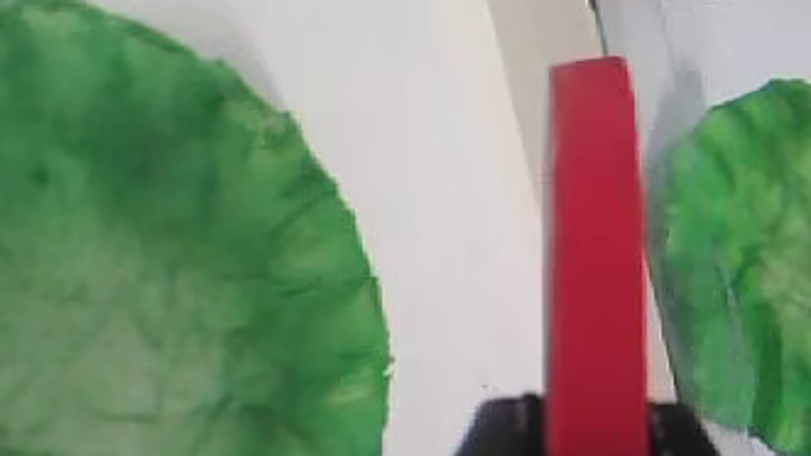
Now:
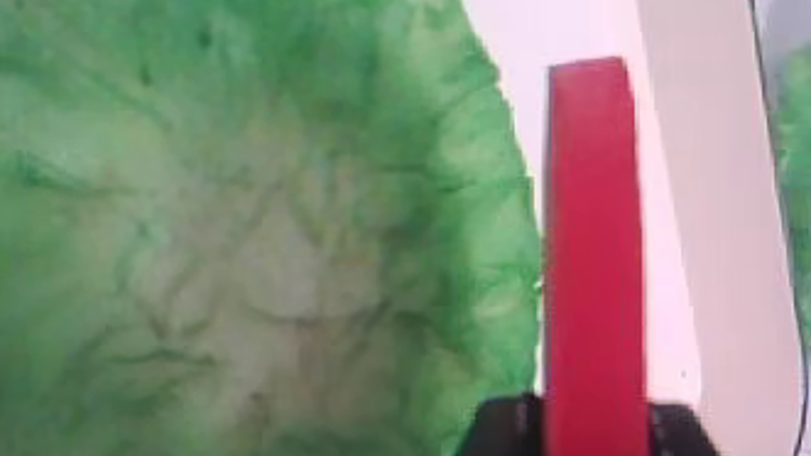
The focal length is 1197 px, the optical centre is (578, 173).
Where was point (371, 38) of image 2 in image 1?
[208, 164]
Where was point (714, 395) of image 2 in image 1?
out of view
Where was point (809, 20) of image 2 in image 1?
[699, 105]
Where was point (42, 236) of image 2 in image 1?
out of view
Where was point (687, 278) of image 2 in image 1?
hidden
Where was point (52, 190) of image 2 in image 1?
out of view
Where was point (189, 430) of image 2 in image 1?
out of view
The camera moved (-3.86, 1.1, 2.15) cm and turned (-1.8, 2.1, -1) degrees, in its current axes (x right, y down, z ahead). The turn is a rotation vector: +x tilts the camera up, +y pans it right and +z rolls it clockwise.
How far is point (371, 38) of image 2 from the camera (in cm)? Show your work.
In image 1: (208, 164)
Lens distortion: small
Without the rotation = (208, 164) rotated by (1.8, -2.1, 1) degrees = (160, 119)
Shift in x = 160 − 371 = -211 px
Pixels from centre = 160 − 578 = -418 px
Depth = (focal length × move right − pixels from centre × move ahead) ÷ shift = (1197 × (-3.86) − (-418) × 2.15) ÷ (-211) = (-4620.42 − (-898.7)) ÷ (-211) = -3721.72 ÷ (-211) = 17.6 cm
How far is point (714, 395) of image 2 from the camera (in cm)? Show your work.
In image 1: out of view, so can't triangulate
Estimated depth ≈ 28.9 cm
